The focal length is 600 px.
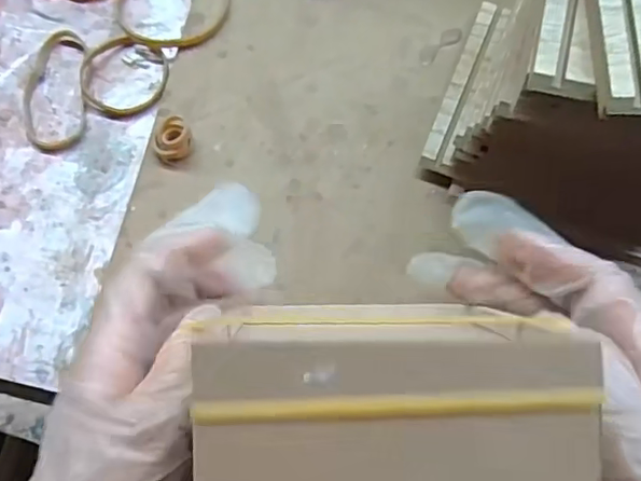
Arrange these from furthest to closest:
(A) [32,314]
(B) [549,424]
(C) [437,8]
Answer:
(C) [437,8], (A) [32,314], (B) [549,424]

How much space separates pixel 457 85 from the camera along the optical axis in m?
0.34

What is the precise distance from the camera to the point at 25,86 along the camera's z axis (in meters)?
0.34

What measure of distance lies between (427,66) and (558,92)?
5.72 inches

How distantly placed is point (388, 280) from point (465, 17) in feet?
0.55

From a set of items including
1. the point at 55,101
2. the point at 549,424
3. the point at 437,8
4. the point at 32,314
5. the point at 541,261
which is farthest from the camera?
the point at 437,8

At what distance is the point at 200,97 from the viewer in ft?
1.12

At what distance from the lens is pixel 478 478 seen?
0.17 metres

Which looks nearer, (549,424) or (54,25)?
(549,424)

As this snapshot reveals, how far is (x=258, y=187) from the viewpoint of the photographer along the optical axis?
1.066 ft

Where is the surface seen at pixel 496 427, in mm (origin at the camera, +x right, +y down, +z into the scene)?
(49, 54, 173)

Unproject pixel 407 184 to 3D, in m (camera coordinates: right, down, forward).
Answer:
(0.045, -0.029, 0.335)

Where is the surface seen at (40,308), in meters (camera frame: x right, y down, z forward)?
(-0.148, 0.036, 0.297)

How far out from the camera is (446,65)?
36.3 cm

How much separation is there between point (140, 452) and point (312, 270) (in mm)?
155

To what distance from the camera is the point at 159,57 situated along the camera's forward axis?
1.149 feet

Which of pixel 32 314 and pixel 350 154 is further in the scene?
pixel 350 154

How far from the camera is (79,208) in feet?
1.05

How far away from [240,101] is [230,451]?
22.8cm

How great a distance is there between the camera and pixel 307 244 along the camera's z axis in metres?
0.32

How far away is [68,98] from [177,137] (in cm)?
7.7
